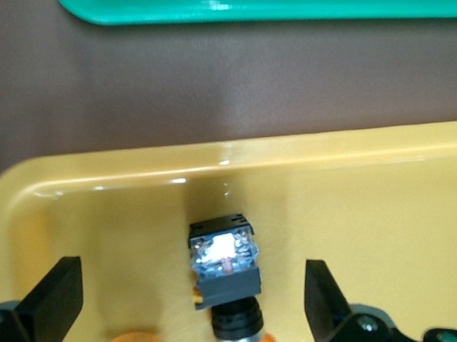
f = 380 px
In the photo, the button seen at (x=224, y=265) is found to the right of the gripper.
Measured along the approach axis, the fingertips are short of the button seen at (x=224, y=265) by 4 centimetres.
